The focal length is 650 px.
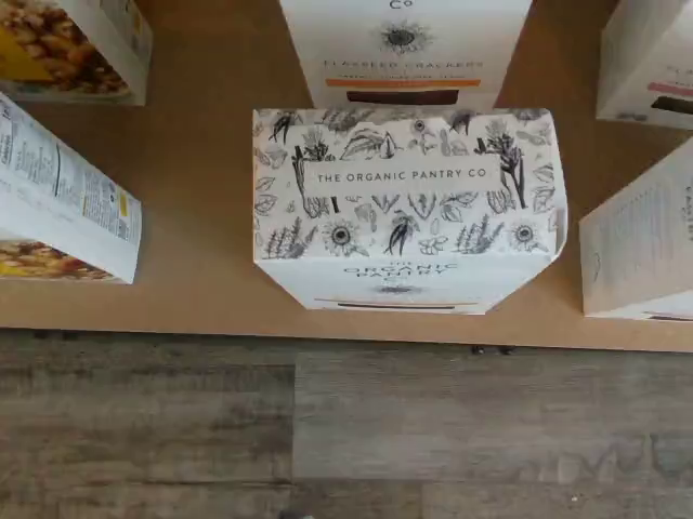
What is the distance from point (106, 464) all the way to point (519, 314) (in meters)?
0.32

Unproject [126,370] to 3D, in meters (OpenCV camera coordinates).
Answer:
(-0.177, 0.077, 0.507)

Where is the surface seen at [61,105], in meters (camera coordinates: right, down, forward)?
(-0.208, -0.117, 0.465)

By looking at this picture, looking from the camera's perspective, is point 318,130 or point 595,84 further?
point 595,84

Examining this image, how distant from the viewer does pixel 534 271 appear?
0.28m

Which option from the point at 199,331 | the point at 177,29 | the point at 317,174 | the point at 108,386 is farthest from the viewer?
the point at 108,386

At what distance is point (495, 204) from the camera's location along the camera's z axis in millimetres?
252

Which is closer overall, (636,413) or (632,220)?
(632,220)

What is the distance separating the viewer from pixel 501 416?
0.49 metres

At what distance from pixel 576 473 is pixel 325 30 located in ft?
1.16

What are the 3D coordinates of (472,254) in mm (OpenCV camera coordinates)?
(46, -7, 255)

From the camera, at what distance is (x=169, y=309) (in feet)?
1.44

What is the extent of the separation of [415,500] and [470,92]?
0.950 feet

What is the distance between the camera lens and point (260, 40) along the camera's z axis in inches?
18.52

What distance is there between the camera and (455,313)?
16.70 inches

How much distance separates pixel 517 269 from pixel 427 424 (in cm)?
24.1

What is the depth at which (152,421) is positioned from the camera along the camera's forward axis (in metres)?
0.50

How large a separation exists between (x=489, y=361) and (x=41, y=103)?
14.81 inches

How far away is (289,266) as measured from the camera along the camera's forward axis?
0.27m

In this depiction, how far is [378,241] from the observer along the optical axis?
255mm

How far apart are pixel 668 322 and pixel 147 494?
38.5cm

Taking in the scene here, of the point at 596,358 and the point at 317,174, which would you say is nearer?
the point at 317,174

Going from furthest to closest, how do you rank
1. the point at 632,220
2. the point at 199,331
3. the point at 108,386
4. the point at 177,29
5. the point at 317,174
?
1. the point at 108,386
2. the point at 177,29
3. the point at 199,331
4. the point at 632,220
5. the point at 317,174
